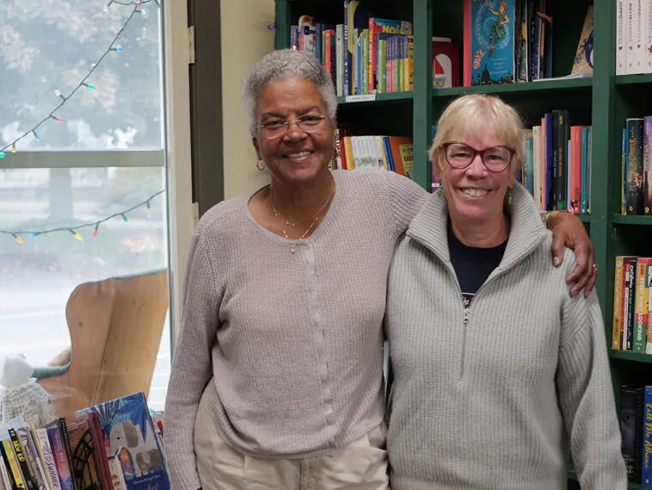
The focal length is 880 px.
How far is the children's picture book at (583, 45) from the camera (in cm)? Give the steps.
Edges: (592, 5), (580, 76)
True span ≈ 20.5 cm
Span in pixels = √((592 - 580)² + (76 - 5)²) = 72 px
Depth = focal length · true span / span in pixels = 880 · 20.5 / 72 = 250.6 cm
